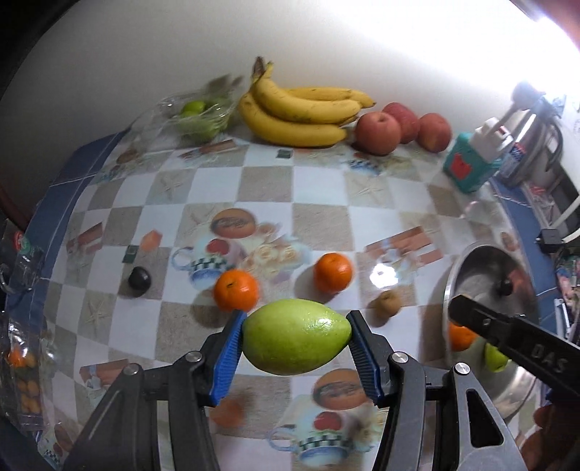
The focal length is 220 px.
Q: the depth at the spot at pixel (x=212, y=428)?
A: 5.6 inches
Q: If I'm looking through this camera, how far away is the spot at pixel (x=137, y=112)?
A: 13.0 inches
Q: Camera-to-spot at pixel (x=261, y=434) range?
A: 5.7 inches
Q: camera to the spot at pixel (x=245, y=324) longer than camera to the spot at pixel (x=404, y=286)?
A: nope
Q: distance camera the spot at pixel (x=178, y=227)
A: 9.2 inches
